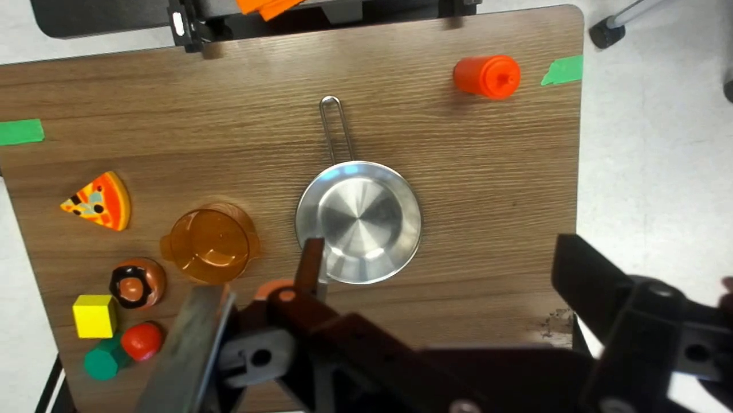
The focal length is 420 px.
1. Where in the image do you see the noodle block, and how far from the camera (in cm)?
This image doesn't seem to have a noodle block in it.
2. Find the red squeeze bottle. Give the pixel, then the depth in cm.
(x=492, y=77), 34.2 centimetres
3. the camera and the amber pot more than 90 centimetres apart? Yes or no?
No
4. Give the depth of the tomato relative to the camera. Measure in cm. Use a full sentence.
The tomato sits 47.8 centimetres from the camera.
